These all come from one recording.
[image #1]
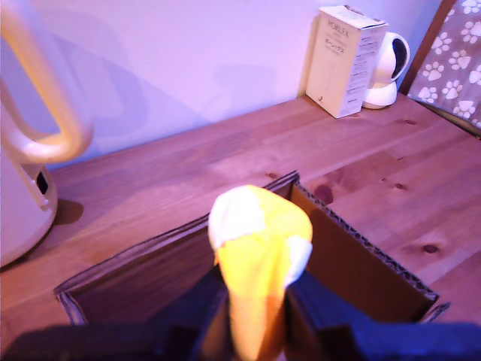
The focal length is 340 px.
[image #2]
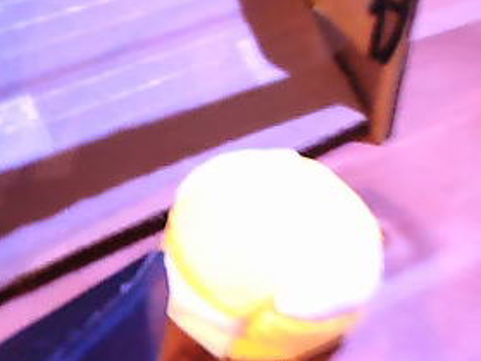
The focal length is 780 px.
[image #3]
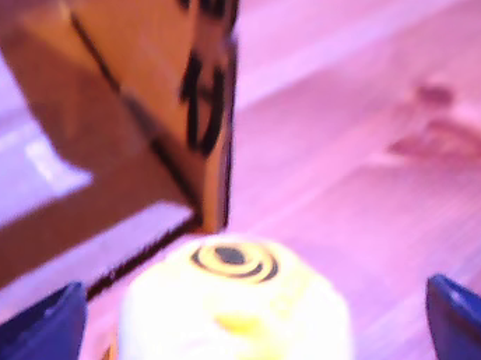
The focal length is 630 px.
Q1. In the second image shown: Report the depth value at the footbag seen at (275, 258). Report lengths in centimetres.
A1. 19 centimetres from the camera.

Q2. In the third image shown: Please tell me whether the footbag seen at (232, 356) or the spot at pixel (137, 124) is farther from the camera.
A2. That's the spot at pixel (137, 124).

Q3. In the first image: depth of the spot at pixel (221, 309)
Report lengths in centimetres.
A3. That's 9 centimetres.

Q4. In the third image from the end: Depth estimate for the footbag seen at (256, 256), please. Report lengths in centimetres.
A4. Close to 9 centimetres.

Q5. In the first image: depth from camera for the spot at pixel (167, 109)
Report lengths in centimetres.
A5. Maybe 49 centimetres.

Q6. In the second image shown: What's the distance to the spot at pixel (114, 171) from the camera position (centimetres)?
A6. Roughly 25 centimetres from the viewpoint.

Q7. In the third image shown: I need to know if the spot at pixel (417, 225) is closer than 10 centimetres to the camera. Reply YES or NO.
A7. NO

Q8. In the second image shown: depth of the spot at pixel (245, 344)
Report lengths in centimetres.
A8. The spot at pixel (245, 344) sits about 20 centimetres away.

